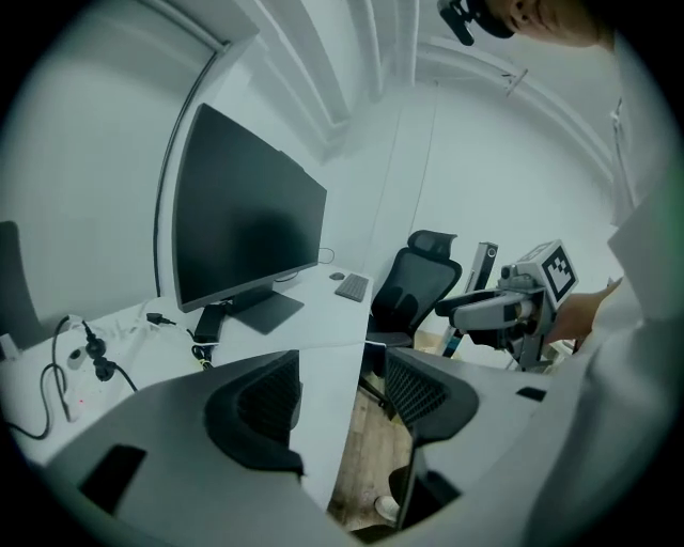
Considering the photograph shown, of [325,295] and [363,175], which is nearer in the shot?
[325,295]

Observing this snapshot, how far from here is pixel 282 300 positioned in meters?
0.537

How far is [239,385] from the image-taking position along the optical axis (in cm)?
4.9

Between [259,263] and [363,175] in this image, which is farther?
[363,175]

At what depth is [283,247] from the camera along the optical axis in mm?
427

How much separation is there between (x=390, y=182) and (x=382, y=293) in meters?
0.914

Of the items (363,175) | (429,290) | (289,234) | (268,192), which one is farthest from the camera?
(363,175)

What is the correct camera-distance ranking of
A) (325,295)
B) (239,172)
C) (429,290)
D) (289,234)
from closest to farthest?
1. (239,172)
2. (289,234)
3. (325,295)
4. (429,290)

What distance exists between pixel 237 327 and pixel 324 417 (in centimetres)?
29.5

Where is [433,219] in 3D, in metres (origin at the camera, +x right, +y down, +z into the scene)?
(0.739, -0.465, 1.187)

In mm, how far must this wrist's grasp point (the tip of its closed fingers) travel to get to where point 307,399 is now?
227

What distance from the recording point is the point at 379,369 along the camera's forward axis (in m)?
0.719

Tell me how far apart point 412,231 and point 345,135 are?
102.1 centimetres

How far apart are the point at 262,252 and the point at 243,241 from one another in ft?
0.216

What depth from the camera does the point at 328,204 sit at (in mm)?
1324

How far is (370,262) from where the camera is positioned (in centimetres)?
135.6

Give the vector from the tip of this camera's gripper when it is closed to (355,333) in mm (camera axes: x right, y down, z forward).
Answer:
(29, 129, 377)

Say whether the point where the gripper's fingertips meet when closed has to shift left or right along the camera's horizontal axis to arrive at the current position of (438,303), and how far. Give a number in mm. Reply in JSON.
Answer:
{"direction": "right", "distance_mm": 142}

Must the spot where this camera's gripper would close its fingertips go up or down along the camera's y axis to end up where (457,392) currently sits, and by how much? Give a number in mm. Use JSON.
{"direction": "up", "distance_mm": 16}

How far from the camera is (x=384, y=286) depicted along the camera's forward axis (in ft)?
3.806

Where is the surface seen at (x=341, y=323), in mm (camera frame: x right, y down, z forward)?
(-7, 159, 527)

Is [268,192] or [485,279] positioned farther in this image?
[485,279]

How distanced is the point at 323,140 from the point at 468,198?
1.288m

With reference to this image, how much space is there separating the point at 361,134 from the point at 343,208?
27.94 inches

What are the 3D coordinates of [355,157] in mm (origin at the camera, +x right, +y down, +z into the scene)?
(101, -1014, 1194)

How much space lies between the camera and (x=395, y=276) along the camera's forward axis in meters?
1.109

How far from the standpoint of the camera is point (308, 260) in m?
0.601
